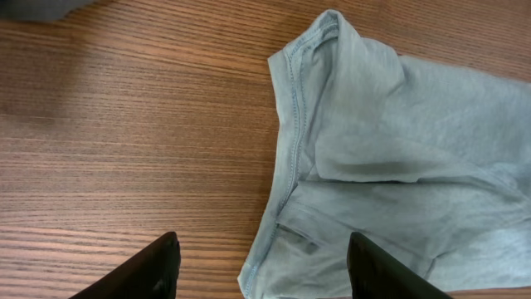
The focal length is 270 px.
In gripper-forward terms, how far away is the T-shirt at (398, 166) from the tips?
Around 131 mm
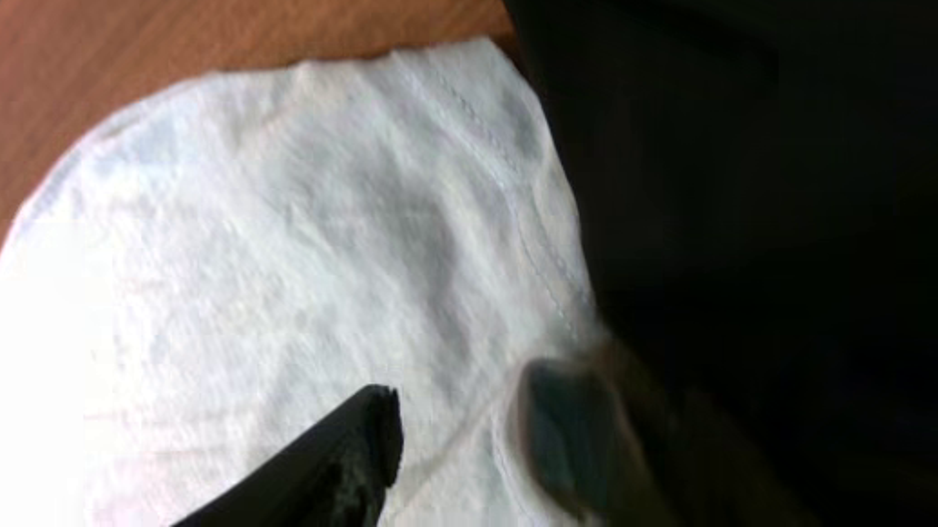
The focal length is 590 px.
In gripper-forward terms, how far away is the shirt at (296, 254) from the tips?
Around 76 mm
